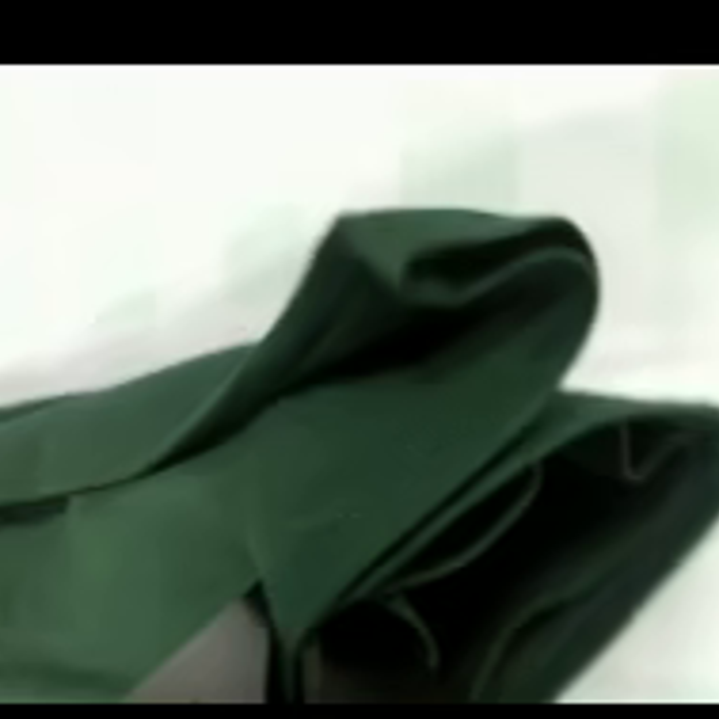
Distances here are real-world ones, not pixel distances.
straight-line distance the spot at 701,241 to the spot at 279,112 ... 15 centimetres
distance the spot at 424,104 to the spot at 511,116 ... 3 centimetres
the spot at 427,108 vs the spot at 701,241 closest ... the spot at 701,241
